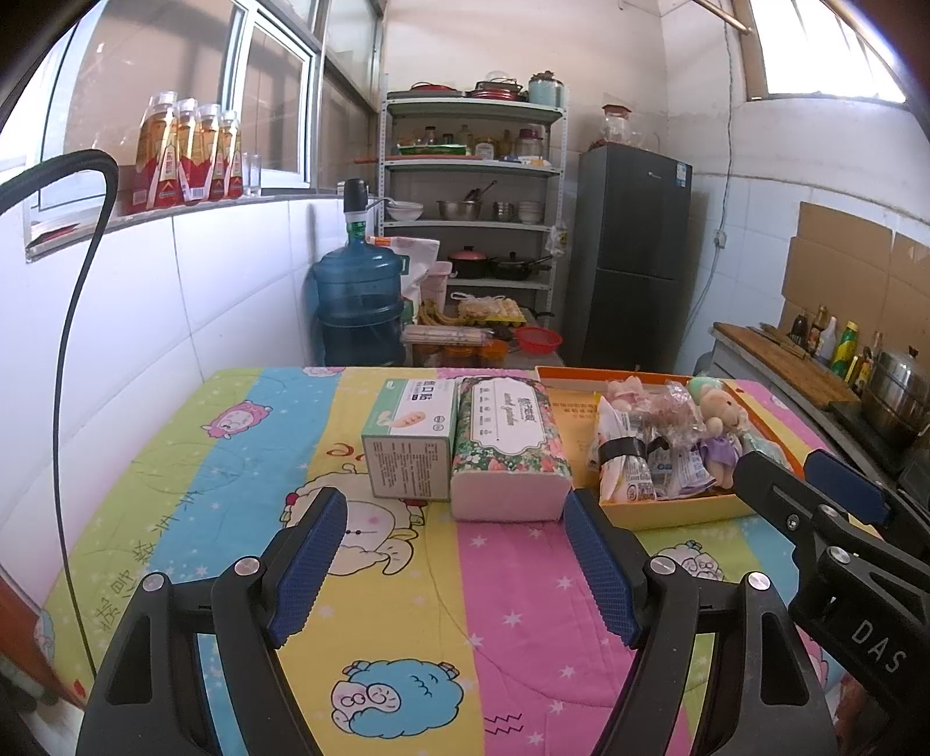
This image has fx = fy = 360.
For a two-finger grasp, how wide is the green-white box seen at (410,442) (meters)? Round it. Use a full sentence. To grasp the green-white box seen at (410,442), the gripper must open about 0.07 meters.
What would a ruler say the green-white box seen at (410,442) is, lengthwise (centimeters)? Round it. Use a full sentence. The actual length of the green-white box seen at (410,442) is close to 10 centimeters.
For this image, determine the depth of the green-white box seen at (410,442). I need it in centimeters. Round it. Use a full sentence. The distance from the camera to the green-white box seen at (410,442) is 25 centimeters.
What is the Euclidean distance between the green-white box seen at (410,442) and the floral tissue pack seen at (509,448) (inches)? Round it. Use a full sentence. Going straight from the green-white box seen at (410,442) to the floral tissue pack seen at (509,448) covers 3 inches.
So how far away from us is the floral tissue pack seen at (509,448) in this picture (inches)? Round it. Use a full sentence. The floral tissue pack seen at (509,448) has a depth from the camera of 10 inches.
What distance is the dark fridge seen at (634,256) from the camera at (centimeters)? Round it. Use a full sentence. Seen from the camera, the dark fridge seen at (634,256) lies at a depth of 170 centimeters.
